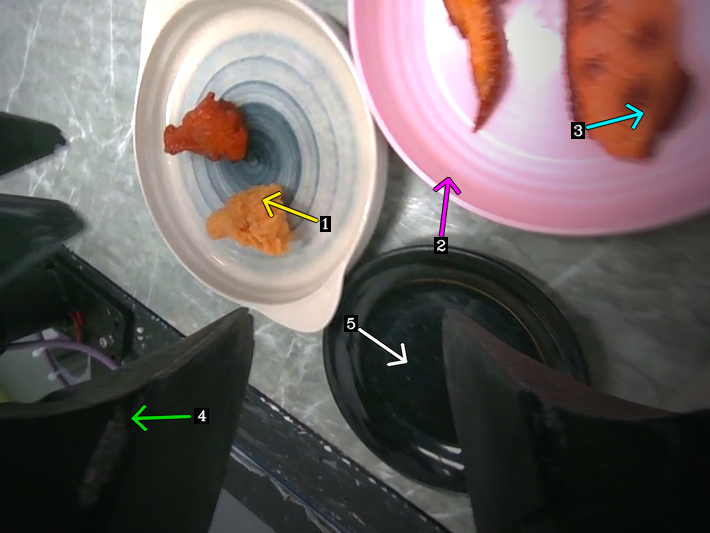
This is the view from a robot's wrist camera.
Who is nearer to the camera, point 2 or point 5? point 2
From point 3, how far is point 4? 193 millimetres
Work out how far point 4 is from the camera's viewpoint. 72 millimetres
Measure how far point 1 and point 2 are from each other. 101 millimetres
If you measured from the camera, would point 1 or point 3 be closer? point 3
